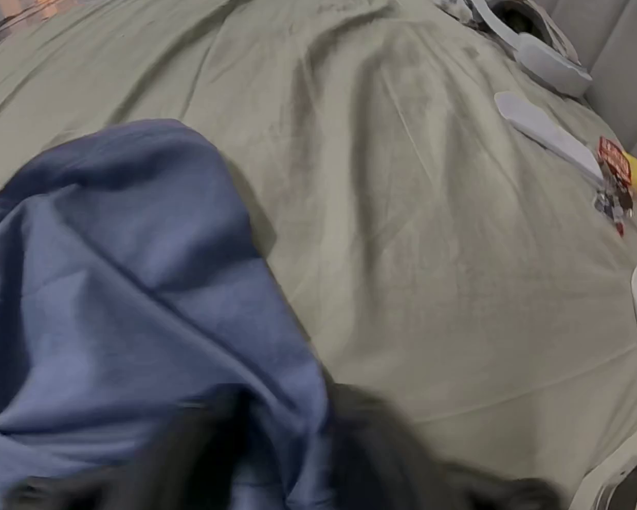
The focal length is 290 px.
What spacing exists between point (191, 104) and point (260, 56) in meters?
0.084

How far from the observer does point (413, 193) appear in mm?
154

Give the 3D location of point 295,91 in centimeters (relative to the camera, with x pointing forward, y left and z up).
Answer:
(18.2, 1.3, 11.3)

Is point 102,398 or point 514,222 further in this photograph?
point 514,222

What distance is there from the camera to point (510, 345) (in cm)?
12.4

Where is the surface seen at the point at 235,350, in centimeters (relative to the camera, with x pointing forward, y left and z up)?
(10.5, 3.1, -3.6)

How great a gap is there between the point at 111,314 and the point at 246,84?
0.171m

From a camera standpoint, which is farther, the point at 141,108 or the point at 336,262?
the point at 141,108

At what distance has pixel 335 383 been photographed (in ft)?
0.348

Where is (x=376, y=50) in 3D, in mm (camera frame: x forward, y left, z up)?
(236, -60, 195)

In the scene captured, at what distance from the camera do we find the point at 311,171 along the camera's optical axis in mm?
150

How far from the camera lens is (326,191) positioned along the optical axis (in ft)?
0.476

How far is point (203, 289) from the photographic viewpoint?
4.52 inches

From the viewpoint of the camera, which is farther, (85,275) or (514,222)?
(514,222)

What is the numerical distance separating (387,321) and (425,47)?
1.014ft

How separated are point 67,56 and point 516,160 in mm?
472

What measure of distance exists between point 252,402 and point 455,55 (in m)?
0.380

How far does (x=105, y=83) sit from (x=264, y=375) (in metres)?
0.257

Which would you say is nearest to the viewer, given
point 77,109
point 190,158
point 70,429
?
point 70,429

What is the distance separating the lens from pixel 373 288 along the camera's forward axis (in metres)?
0.126

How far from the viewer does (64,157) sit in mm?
120

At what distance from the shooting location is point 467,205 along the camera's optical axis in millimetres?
158

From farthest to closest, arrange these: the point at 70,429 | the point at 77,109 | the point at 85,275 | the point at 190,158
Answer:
1. the point at 77,109
2. the point at 190,158
3. the point at 85,275
4. the point at 70,429
